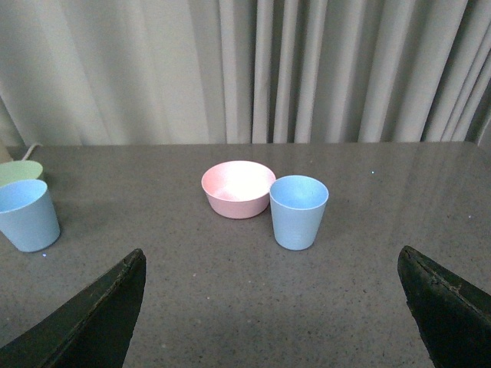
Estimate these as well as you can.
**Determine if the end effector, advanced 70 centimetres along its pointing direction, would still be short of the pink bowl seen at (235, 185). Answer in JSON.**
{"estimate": false}

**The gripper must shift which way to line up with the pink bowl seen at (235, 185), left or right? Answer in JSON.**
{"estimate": "left"}

